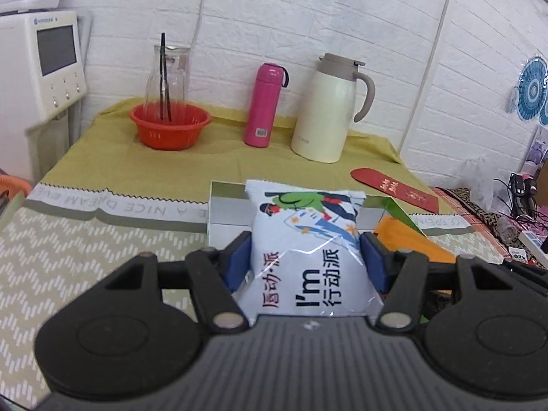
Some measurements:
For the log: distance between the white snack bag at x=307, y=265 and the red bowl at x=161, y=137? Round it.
0.49m.
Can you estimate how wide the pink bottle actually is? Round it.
0.06m.
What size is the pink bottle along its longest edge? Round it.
0.20m.
